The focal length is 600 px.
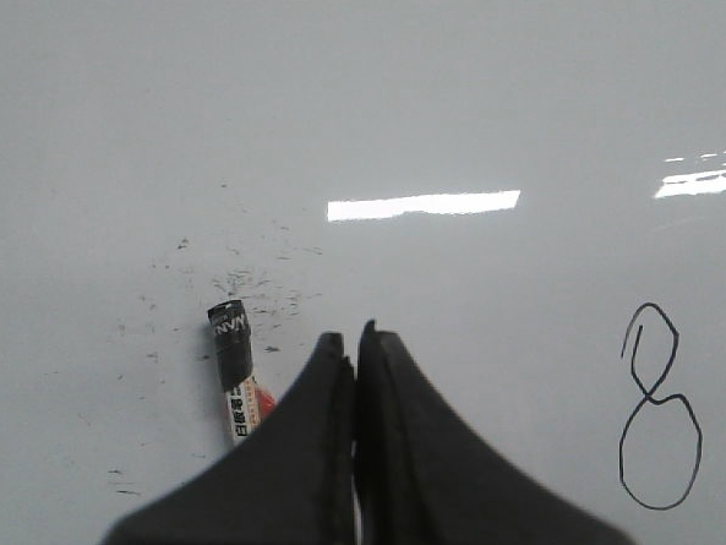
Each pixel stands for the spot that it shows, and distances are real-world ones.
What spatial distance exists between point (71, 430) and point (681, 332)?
0.380 m

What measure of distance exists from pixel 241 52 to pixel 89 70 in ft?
0.283

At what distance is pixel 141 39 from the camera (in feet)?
1.119

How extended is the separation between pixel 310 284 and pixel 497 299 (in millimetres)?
119

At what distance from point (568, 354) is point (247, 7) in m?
0.292

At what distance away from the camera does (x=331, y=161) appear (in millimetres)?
360

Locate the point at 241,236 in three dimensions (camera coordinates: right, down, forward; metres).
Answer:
(-0.072, -0.021, 0.356)

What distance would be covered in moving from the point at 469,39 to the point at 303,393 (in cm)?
32.2

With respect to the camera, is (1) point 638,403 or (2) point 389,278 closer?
(2) point 389,278

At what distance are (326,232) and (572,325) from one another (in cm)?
17.0

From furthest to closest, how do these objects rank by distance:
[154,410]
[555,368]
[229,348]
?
[555,368]
[154,410]
[229,348]

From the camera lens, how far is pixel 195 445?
0.362 metres

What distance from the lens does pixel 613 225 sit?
1.271 ft

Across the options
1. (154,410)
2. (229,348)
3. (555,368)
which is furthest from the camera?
(555,368)

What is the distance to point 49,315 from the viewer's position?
1.137 ft

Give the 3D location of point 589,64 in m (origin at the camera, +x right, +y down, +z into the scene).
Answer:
(0.142, -0.131, 0.373)

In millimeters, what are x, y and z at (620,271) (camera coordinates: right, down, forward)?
(166, -1, 391)

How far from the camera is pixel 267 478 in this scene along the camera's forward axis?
2.77 inches

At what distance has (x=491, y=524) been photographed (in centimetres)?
6.3

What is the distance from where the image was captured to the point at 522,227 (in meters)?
0.380

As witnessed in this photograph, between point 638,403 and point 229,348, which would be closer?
point 229,348

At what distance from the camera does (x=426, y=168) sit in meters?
0.368
